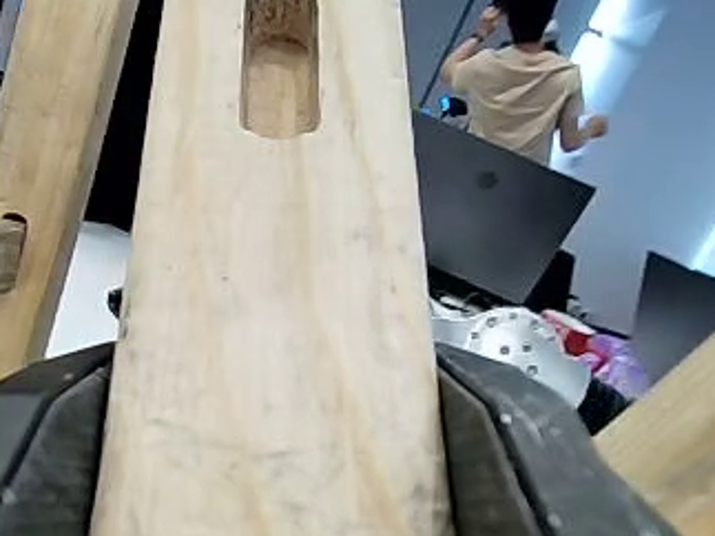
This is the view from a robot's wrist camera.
Operator: Is pixel x=220, y=102 nearer the camera than pixel x=136, y=450 is?
Robot: no
Operator: Is pixel x=330, y=111 nearer the camera than pixel x=175, y=506 is?
Robot: no
Operator: Quick check: how far is pixel x=220, y=102 from pixel x=499, y=393? No need to be exact.
Robot: Looks like 60 mm.
Operator: Find the real distance, not the image one, between pixel x=370, y=397 and pixel x=330, y=111. No need to be exact.
Robot: About 46 mm, straight-line.
